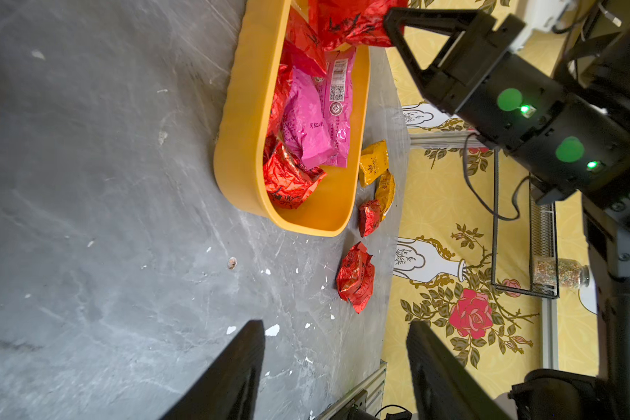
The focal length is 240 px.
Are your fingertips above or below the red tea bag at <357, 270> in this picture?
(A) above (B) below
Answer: (B) below
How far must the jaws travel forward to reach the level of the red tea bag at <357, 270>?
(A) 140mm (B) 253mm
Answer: (B) 253mm
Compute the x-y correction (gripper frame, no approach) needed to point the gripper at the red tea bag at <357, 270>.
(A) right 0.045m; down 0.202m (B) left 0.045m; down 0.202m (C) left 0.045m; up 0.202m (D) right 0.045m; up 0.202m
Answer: (A) right 0.045m; down 0.202m
